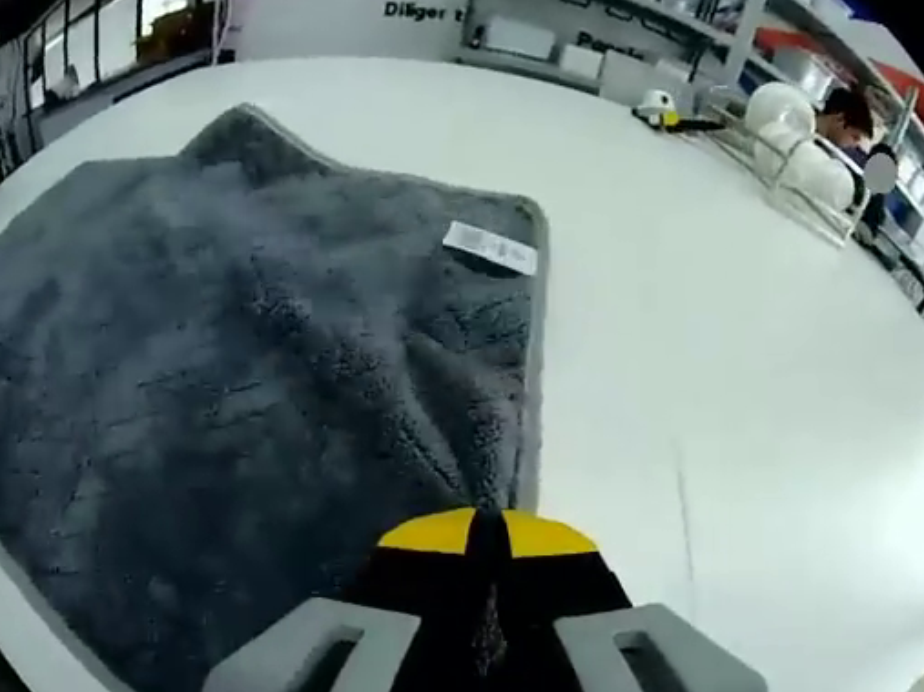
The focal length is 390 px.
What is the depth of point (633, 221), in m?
0.291
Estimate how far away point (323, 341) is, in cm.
14.1
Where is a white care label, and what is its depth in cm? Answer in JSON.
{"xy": [467, 237], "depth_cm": 21.0}
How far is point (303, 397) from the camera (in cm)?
13.2
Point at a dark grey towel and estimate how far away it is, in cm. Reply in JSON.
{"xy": [221, 363], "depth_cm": 13.1}
